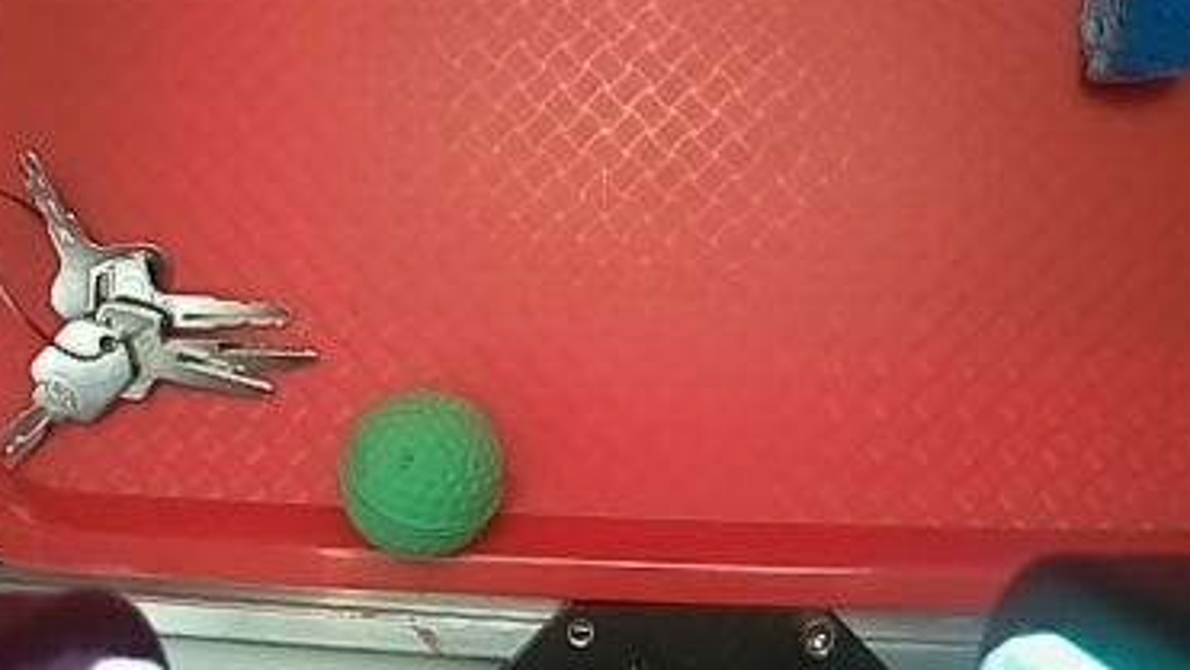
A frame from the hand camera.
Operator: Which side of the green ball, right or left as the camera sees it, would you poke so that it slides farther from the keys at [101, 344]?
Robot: Left
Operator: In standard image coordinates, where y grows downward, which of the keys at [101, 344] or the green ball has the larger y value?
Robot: The green ball
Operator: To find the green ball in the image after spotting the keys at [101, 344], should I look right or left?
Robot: Right
